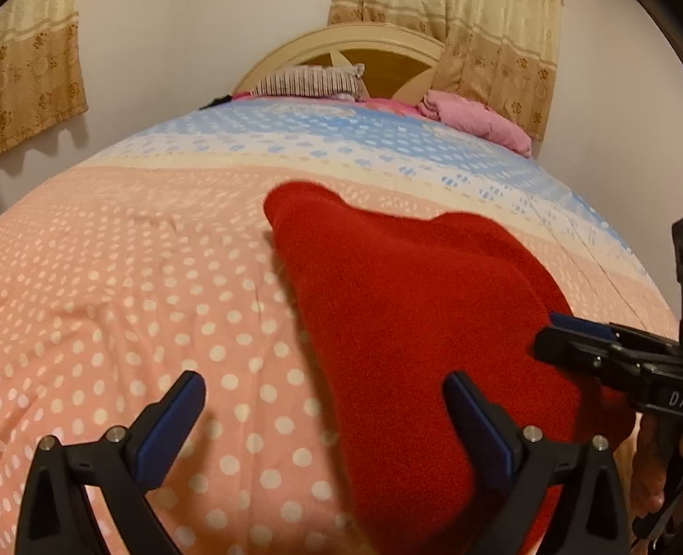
**Question:** In this picture, how far from the camera is the striped pillow located at 305,79?
**Answer:** 1270 mm.

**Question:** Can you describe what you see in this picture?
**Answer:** A red piece of fabric lies on a bed with a polka-dot cover, with dark gripper jaws around it and pillows, a wooden headboard and patterned curtains behind.

**Question:** distance the striped pillow located at 305,79 and the surface at 364,411
**Answer:** 1629 mm.

**Question:** Need depth of the red knitted garment located at 399,308 from the camera.
**Answer:** 128 mm.

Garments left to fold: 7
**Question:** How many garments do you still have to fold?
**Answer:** I still have 7 garments to fold.

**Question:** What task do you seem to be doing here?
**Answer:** I seem to be handling or folding a piece of clothing on a bed with grippers.

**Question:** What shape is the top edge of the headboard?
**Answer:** A rounded arch

